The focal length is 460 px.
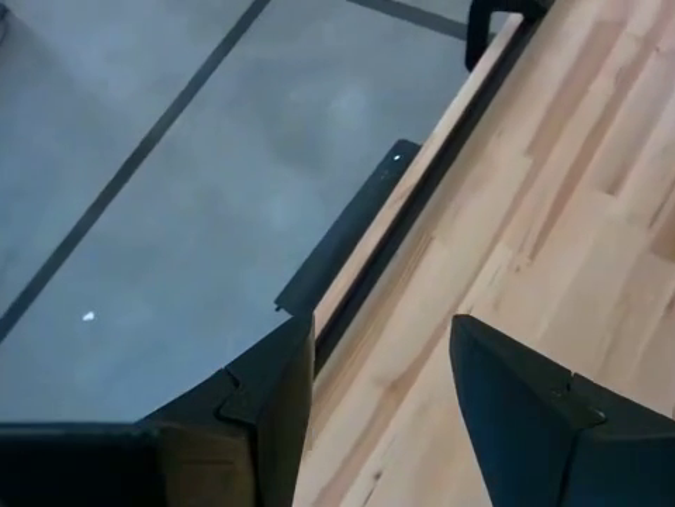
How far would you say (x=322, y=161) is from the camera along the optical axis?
1.622 meters

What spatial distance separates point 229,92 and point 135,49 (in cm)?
56.1

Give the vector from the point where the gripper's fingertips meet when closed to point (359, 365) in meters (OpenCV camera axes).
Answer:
(0.012, 0.106, 0.403)

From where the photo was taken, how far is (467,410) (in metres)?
0.094

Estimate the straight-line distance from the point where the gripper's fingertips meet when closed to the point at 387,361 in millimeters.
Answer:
412

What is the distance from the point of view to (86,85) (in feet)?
6.581

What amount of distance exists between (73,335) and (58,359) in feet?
0.304

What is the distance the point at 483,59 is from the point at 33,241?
181.0 cm

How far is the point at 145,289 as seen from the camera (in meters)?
1.594

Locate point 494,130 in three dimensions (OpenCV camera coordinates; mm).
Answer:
(200, -156, 574)

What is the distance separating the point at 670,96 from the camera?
53.9cm

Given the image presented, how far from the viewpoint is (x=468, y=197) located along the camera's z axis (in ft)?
1.806

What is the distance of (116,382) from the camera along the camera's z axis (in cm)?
150.1

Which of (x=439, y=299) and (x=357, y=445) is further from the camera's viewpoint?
(x=439, y=299)

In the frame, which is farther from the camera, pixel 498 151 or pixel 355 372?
pixel 498 151

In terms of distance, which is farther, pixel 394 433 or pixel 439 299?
pixel 439 299

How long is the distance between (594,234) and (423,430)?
0.289 metres

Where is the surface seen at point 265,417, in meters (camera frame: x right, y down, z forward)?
(-0.010, 0.022, 0.062)

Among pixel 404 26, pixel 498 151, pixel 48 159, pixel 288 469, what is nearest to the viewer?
pixel 288 469

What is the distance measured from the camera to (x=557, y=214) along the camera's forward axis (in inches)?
20.50

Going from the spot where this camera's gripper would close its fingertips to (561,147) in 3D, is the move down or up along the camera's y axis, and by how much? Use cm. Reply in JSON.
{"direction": "up", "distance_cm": 15.0}

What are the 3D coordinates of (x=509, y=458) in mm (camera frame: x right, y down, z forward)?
(30, 35, 77)

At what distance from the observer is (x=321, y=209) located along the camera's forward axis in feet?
5.114

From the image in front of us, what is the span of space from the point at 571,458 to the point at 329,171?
157.4cm

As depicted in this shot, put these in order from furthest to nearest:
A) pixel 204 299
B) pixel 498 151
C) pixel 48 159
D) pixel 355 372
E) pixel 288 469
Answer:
pixel 48 159 → pixel 204 299 → pixel 498 151 → pixel 355 372 → pixel 288 469

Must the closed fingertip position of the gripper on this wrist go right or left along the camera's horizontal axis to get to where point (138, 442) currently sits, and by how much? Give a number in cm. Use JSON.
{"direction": "left", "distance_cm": 2.8}

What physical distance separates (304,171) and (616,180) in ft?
3.960
